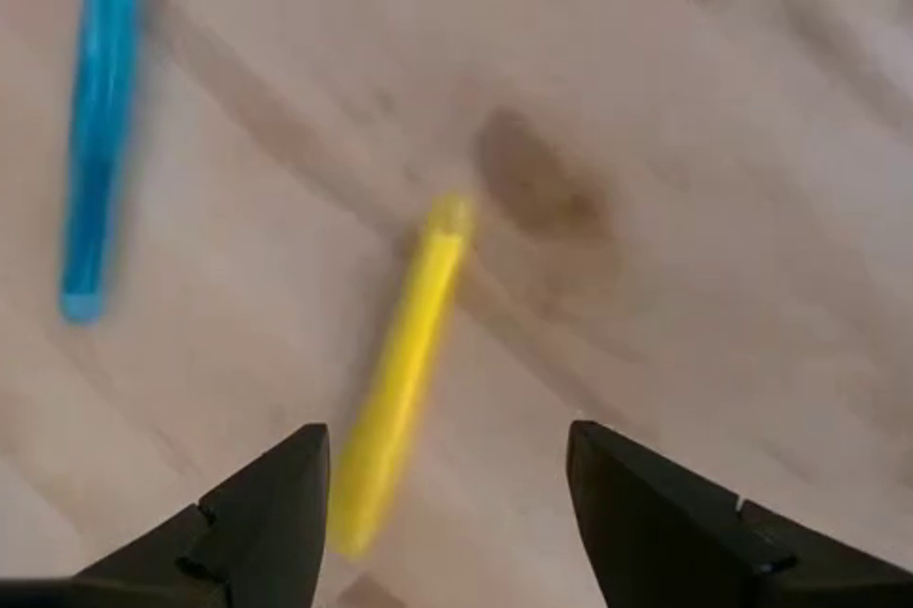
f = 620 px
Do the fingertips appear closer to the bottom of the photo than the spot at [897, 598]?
No.
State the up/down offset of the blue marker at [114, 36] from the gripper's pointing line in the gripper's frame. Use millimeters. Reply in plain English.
In the gripper's frame, the blue marker at [114, 36] sits relative to its pointing line, up or down, at 72 millimetres up.
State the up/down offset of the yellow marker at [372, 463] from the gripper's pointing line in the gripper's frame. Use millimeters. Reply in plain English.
In the gripper's frame, the yellow marker at [372, 463] sits relative to its pointing line, up or down, at 22 millimetres down.
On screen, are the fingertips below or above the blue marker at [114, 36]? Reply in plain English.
In the camera image, the fingertips are below the blue marker at [114, 36].
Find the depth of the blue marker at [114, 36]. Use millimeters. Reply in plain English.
Along the camera's viewing axis, the blue marker at [114, 36] is 138 millimetres out.
